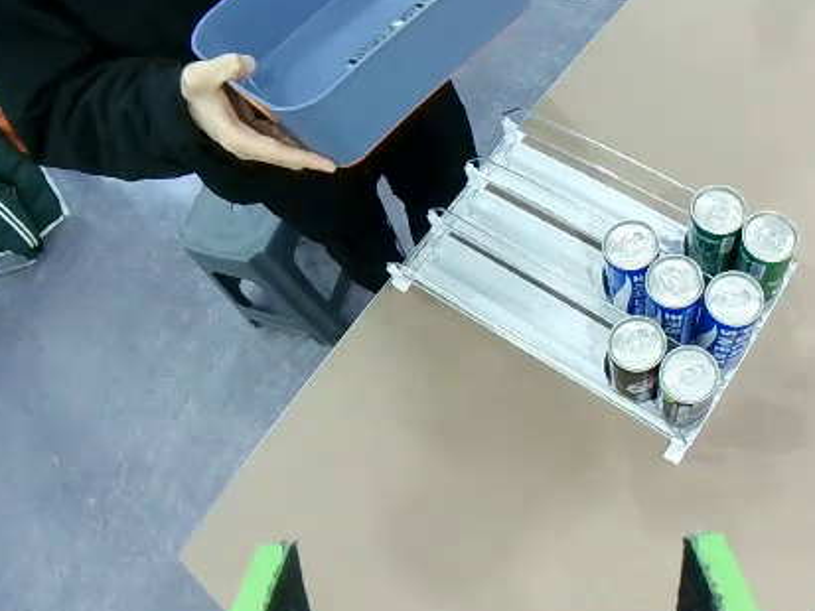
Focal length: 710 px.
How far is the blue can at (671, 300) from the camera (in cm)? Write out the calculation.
Actual size: about 4.7 cm
Edges: (648, 300), (701, 300)
Size in pixels = 701 - 648 = 53 px
Depth = focal length * actual size / size in pixels = 710 * 4.7 / 53 = 63.0 cm
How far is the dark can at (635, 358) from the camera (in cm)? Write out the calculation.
Actual size: about 4.5 cm
Edges: (609, 354), (660, 362)
Size in pixels = sqrt((660 - 609)^2 + (362 - 354)^2) = 52 px
Depth = focal length * actual size / size in pixels = 710 * 4.5 / 52 = 61.4 cm
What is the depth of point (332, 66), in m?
0.643
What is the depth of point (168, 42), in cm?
63.6
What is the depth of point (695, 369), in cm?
59.3
